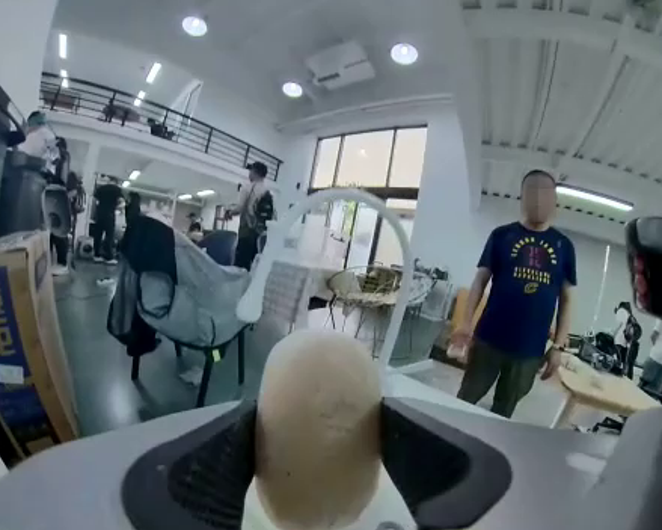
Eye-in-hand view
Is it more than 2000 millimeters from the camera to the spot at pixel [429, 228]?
Yes
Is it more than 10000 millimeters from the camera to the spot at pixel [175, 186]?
No
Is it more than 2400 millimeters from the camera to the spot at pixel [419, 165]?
Yes
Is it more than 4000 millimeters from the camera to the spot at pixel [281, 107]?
Yes
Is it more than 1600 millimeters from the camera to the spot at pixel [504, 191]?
Yes
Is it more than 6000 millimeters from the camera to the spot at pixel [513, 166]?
No
